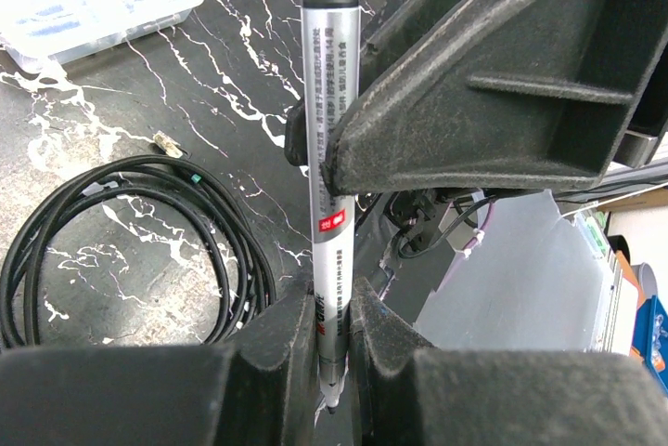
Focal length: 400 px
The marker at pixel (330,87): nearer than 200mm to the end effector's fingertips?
Yes
